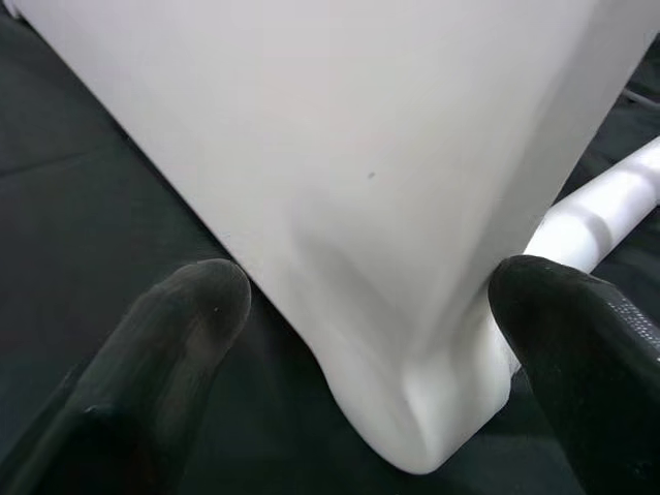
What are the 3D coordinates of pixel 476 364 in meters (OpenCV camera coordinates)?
(0.045, 0.036, 0.128)

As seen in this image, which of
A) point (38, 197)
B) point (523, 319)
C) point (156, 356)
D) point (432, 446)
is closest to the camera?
point (156, 356)

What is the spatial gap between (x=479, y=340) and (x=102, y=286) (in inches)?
6.26

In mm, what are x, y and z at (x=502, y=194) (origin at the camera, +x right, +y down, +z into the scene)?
(34, -10, 82)

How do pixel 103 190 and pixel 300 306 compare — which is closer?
pixel 300 306

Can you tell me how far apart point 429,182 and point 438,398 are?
0.07m

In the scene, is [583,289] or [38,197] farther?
[38,197]

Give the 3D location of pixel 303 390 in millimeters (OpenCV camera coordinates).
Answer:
(-10, 55, 161)

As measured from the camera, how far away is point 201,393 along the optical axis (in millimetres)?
76

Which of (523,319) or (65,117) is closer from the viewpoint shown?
(523,319)

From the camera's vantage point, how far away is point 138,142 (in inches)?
8.88

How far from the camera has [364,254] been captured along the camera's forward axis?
0.364 ft

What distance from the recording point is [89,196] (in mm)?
226

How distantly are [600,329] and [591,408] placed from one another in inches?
0.51

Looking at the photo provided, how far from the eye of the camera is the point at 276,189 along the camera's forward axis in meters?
0.13

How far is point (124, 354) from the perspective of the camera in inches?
2.41

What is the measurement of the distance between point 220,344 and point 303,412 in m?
0.08

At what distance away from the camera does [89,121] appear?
275 millimetres

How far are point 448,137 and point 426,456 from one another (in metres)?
0.10

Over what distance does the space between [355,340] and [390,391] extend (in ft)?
0.06

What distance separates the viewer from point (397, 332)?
0.380 feet

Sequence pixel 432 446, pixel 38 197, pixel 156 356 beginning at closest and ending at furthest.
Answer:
pixel 156 356 → pixel 432 446 → pixel 38 197

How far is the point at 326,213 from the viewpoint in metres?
0.12
